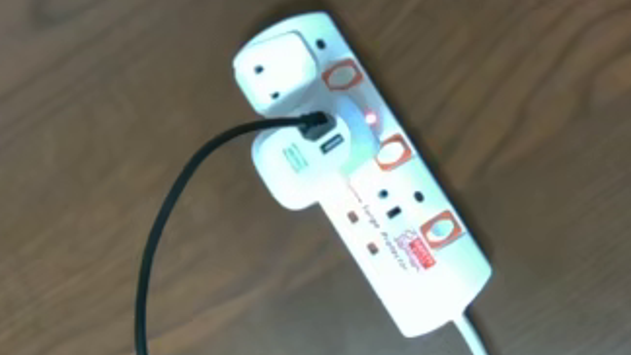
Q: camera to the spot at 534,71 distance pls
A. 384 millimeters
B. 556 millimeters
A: A.
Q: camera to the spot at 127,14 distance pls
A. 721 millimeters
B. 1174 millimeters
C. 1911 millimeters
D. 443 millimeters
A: D.
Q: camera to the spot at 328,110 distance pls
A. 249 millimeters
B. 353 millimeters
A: B.
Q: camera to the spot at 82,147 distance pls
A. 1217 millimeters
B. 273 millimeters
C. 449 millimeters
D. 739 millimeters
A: C.
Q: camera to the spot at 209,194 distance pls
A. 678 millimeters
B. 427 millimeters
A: B.
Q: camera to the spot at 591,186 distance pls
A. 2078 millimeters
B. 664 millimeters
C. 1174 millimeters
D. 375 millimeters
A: D.
